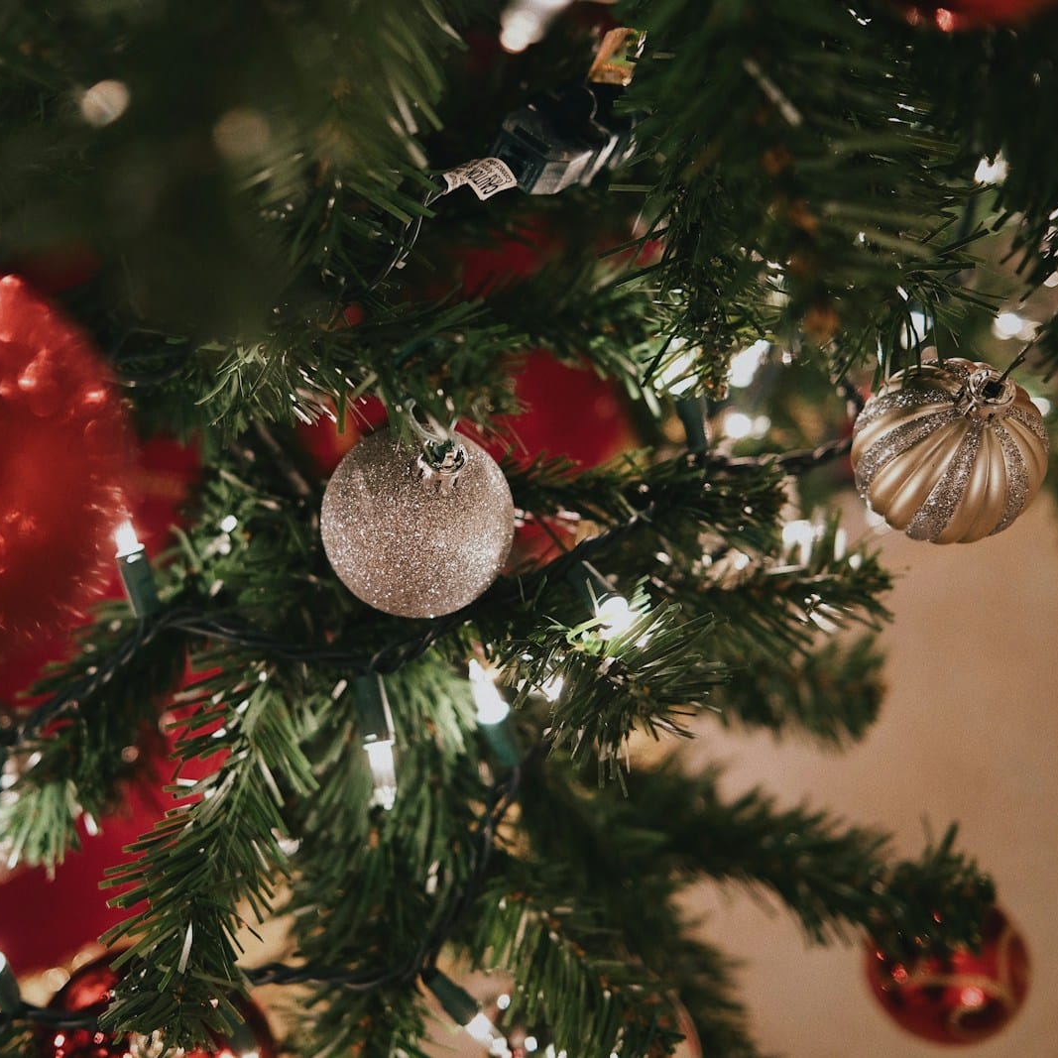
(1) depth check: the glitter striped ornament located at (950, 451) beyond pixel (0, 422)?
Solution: Yes
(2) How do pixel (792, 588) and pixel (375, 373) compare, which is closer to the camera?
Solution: pixel (375, 373)
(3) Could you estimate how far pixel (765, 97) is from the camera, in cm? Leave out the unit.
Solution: 22.9
